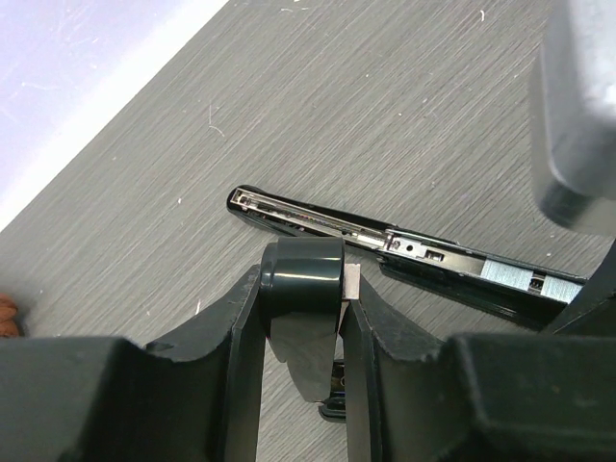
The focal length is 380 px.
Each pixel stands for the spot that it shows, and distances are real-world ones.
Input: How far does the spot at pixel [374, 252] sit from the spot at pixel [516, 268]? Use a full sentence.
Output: Taking depth into account, the spot at pixel [516, 268] and the spot at pixel [374, 252] are 8.1 centimeters apart.
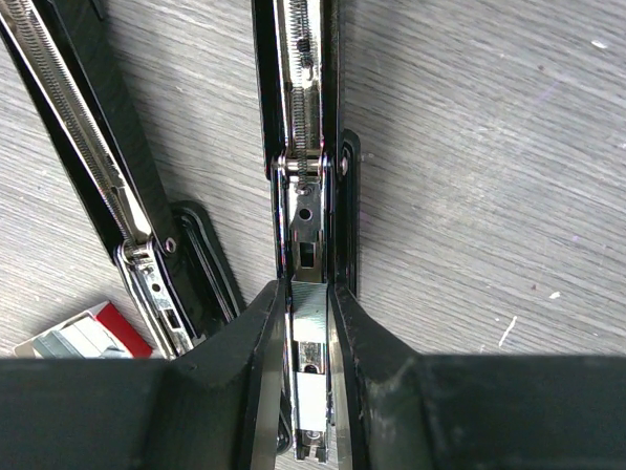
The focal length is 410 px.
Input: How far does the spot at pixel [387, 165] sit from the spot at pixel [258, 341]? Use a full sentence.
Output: Taking depth into account, the spot at pixel [258, 341] and the spot at pixel [387, 165] are 8.7 centimeters apart.
